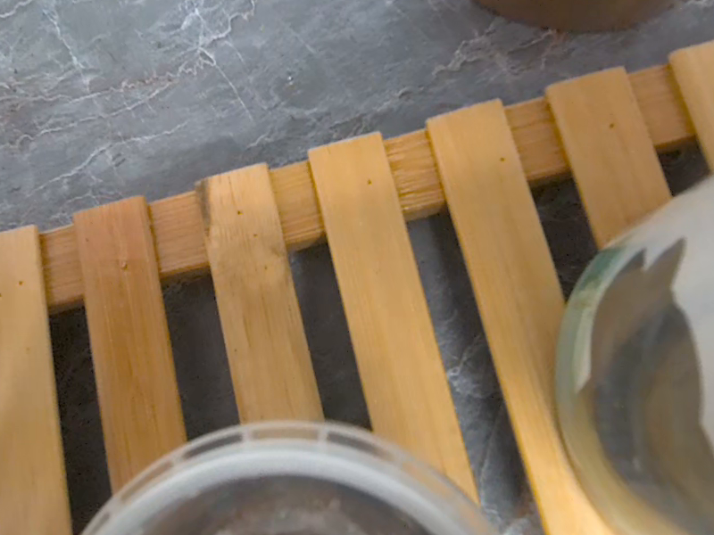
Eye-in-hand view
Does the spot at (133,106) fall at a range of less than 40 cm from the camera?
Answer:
Yes.
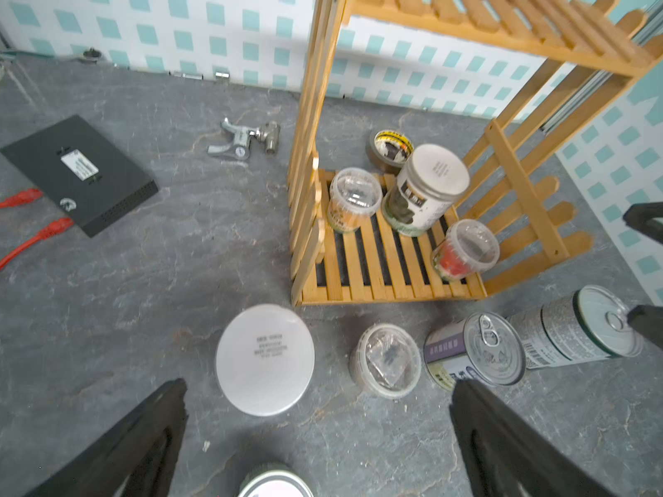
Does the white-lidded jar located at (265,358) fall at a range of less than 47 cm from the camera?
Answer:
Yes.
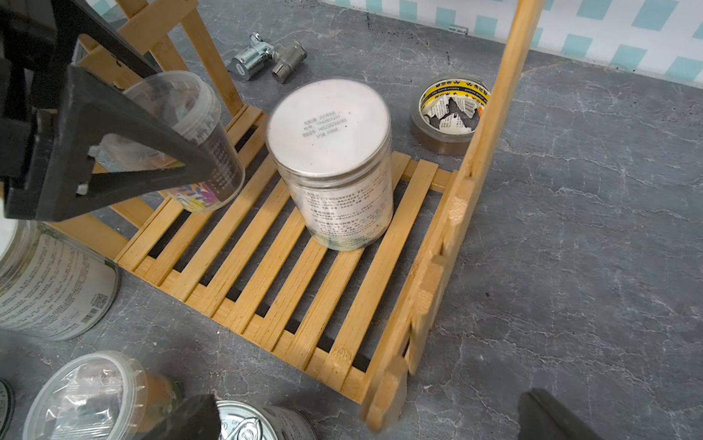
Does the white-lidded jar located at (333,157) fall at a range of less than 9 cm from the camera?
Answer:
No.
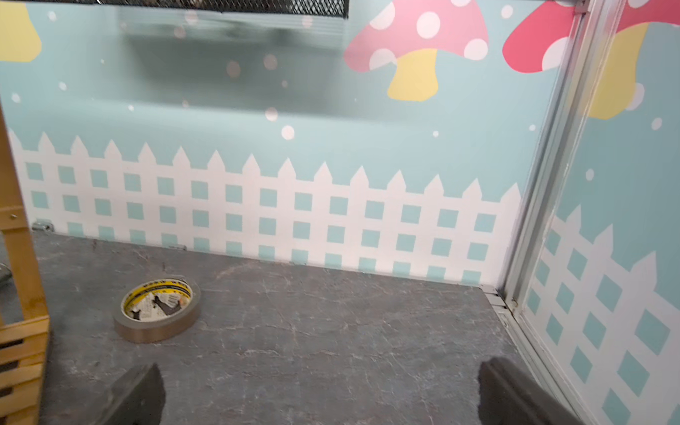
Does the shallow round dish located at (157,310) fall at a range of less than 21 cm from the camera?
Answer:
No.
